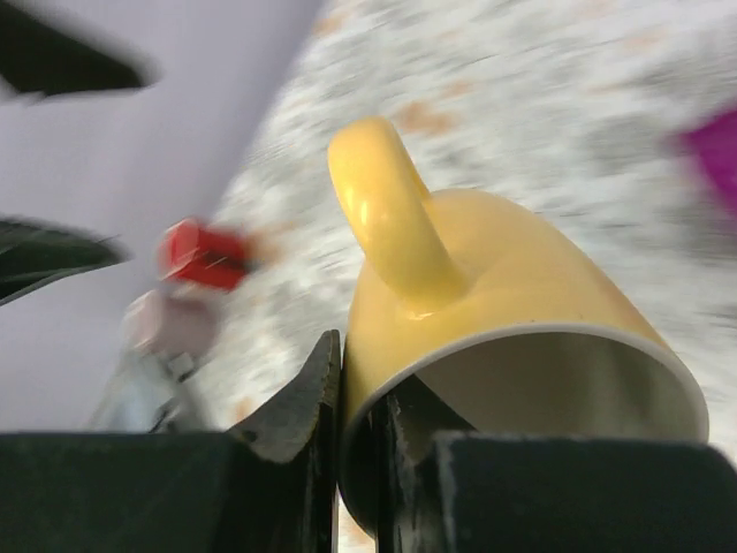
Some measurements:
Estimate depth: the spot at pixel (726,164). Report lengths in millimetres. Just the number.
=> 282
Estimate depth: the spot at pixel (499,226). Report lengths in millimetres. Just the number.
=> 123
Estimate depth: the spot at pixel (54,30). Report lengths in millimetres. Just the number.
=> 203
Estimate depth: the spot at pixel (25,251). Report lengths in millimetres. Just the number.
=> 176
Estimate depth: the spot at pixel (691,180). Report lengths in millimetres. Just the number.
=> 349
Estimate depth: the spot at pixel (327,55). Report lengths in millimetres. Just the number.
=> 645
